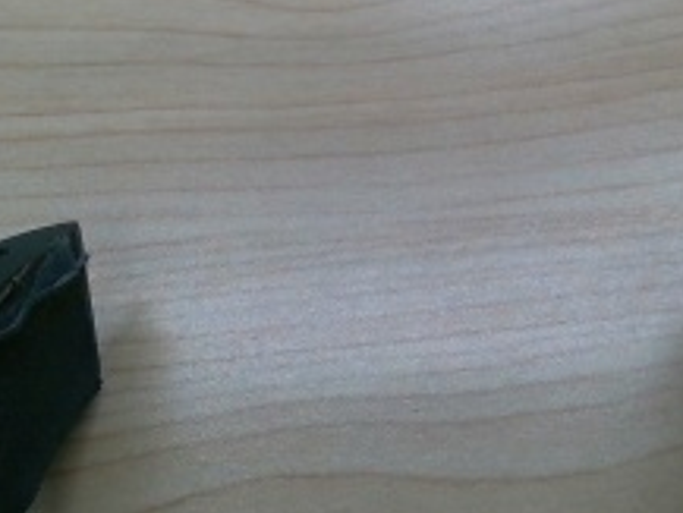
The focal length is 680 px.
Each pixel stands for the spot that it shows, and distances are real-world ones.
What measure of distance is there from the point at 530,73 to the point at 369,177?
0.039 metres

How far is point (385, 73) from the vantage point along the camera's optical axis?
5.15 inches

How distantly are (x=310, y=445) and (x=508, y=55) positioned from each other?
0.083m

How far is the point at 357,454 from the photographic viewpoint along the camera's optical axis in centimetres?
10.2

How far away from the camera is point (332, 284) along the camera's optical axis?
11.3 centimetres

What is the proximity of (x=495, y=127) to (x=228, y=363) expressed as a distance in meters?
0.064

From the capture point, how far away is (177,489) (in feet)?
0.330

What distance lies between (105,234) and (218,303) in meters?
0.024

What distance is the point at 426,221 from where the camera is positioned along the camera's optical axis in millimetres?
118

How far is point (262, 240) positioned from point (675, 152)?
0.076 m

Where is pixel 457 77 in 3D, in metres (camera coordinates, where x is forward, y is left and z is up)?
(0.130, -0.023, 0.035)

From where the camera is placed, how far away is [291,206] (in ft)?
0.391

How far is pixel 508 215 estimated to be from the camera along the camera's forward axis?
0.387 feet

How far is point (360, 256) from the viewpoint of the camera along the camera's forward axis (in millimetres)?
115

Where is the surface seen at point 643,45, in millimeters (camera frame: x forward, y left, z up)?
(132, -60, 42)

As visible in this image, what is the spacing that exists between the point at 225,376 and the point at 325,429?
18 millimetres

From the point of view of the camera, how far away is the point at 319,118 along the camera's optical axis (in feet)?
0.416

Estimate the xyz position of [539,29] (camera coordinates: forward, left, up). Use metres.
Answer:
(0.134, -0.040, 0.045)
